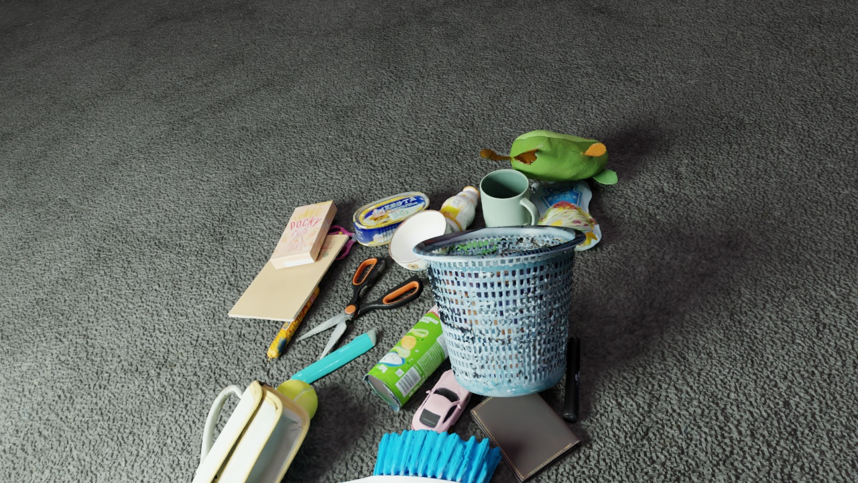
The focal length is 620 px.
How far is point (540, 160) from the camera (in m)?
1.055
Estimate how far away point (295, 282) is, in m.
1.092
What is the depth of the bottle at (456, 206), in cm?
111.9
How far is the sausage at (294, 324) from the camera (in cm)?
102.0
